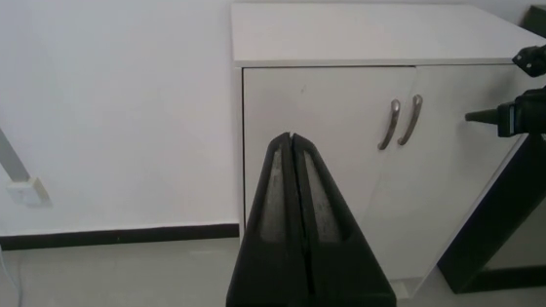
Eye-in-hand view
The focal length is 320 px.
the point at (75, 163) depth: 787 mm
distance camera to the point at (24, 250): 963 mm
the point at (489, 105) distance from viewpoint: 500 mm
the point at (304, 71) depth value: 402 mm
the point at (499, 219) depth from viewpoint: 777 mm
the point at (24, 250) ↔ the point at (499, 219) distance: 1350 mm
